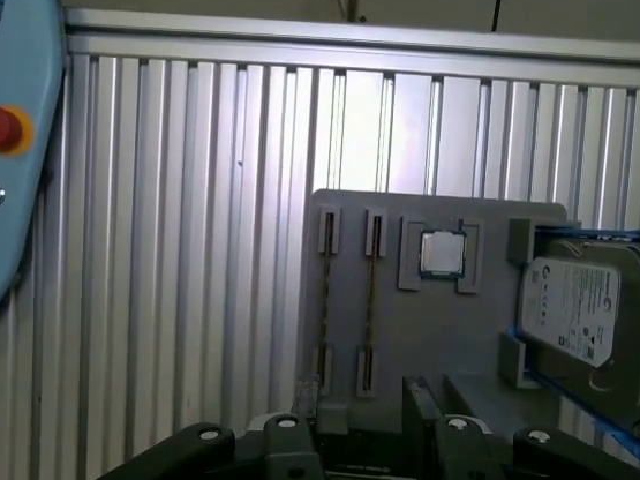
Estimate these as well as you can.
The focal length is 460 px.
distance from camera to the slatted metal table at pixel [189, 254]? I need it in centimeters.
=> I'd say 37.5 centimeters.
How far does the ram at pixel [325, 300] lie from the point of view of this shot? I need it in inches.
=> Estimated at 14.3 inches.
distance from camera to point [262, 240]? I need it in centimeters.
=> I'd estimate 37.4 centimeters.
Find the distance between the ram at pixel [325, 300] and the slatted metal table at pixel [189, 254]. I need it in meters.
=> Roughly 0.118 meters.
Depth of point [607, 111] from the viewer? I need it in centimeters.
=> The depth is 36.4 centimeters.
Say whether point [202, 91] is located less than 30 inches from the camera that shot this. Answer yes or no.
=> Yes.
